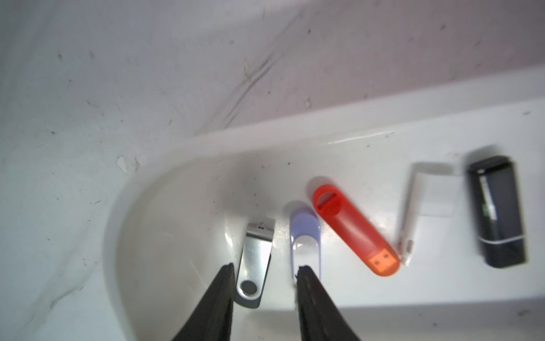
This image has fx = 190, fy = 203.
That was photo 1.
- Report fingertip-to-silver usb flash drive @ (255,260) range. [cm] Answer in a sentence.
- Measured from the fingertips, the silver usb flash drive @ (255,260) is 3.0 centimeters away.
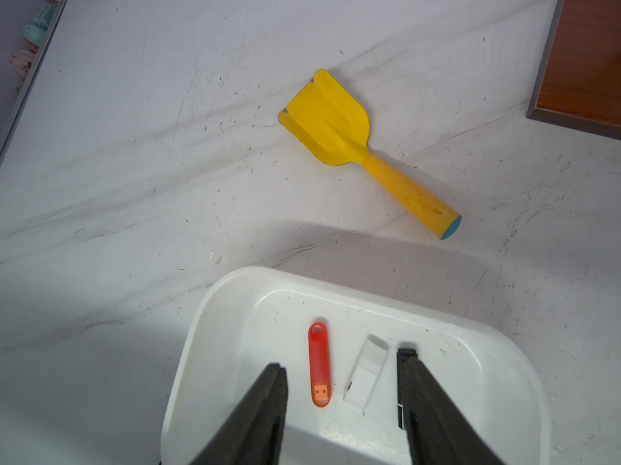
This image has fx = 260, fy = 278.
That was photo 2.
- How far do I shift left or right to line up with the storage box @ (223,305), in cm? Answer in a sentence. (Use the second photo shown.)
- Measured sideways from the fingers, the position of the storage box @ (223,305) is 10.3 centimeters left.
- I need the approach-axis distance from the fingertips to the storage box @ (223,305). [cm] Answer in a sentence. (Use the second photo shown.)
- Projected onto the approach axis, the distance from the fingertips to the storage box @ (223,305) comes to 10.9 centimeters.
